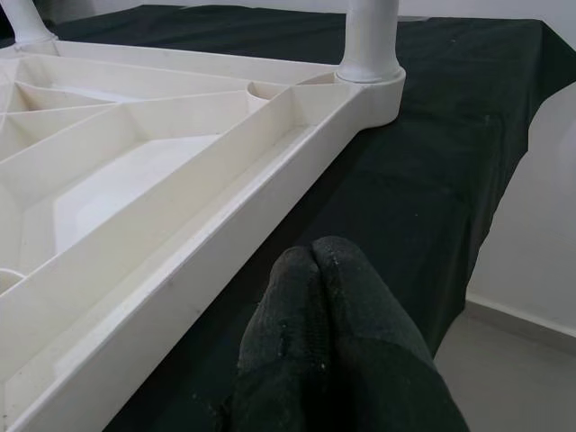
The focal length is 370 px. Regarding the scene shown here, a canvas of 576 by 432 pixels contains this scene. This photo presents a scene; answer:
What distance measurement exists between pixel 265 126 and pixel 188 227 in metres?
0.087

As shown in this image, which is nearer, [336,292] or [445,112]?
[336,292]

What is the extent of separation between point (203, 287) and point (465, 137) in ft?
0.699

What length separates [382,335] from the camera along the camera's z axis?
61 mm

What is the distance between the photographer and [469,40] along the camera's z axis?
449 mm

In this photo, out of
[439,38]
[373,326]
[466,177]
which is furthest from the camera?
[439,38]

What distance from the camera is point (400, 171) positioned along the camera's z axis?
23.1cm

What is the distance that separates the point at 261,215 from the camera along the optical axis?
176 mm

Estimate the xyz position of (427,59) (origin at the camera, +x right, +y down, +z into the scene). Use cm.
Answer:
(15.5, -17.3, 39.8)

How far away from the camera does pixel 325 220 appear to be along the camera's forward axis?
199 millimetres

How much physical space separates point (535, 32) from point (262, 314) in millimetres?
556

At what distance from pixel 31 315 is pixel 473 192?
231mm

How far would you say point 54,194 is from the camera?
0.741 ft

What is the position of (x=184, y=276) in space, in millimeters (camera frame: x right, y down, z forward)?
(-40, 23, 140)

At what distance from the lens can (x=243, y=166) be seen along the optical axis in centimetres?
22.2

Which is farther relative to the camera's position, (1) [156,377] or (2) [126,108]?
(2) [126,108]

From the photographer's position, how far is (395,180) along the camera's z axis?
0.224 metres

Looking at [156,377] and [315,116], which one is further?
[315,116]

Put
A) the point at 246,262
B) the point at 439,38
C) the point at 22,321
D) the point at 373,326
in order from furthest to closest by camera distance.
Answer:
the point at 439,38 > the point at 246,262 > the point at 22,321 > the point at 373,326

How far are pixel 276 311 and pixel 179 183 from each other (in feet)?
0.442

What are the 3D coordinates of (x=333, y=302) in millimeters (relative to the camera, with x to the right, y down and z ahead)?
(9, 17, 70)

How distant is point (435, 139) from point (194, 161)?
16.9 cm

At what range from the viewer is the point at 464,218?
0.206 m
